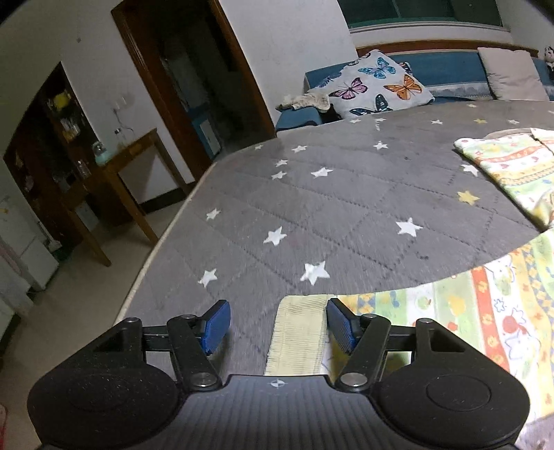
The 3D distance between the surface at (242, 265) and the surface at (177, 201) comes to 246 cm.
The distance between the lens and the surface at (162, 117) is 187 cm.
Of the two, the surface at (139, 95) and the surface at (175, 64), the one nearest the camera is the surface at (139, 95).
